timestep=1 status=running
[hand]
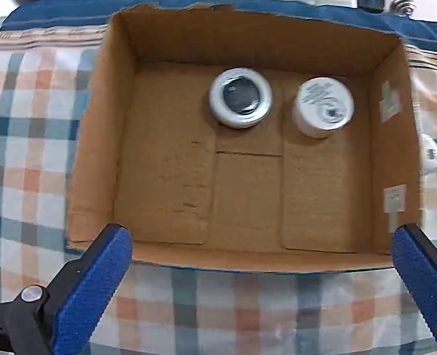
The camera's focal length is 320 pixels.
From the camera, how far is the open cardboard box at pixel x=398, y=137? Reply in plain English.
Roughly 12.5 inches.
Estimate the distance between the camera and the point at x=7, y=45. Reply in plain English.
Roughly 16.9 inches.
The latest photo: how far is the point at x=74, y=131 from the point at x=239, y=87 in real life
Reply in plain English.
Close to 9.1 inches.
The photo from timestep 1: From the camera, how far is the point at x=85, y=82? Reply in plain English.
Its depth is about 16.3 inches.
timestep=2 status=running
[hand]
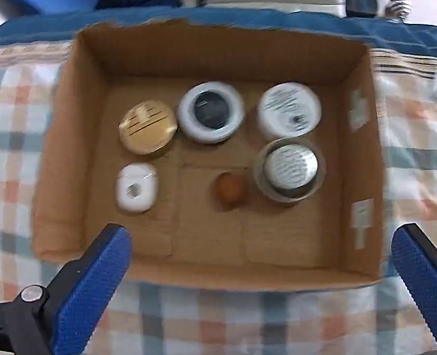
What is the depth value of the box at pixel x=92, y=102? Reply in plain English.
Maybe 15.0 inches.
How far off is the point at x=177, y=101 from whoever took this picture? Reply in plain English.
16.0 inches, roughly.
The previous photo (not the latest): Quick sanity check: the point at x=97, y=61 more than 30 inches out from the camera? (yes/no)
no
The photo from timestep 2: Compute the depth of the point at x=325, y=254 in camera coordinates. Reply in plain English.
The depth is 14.3 inches.
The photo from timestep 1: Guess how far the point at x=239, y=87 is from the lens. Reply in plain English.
Estimated at 14.7 inches.
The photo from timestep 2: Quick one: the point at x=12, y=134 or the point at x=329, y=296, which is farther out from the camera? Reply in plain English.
The point at x=12, y=134 lies farther out.
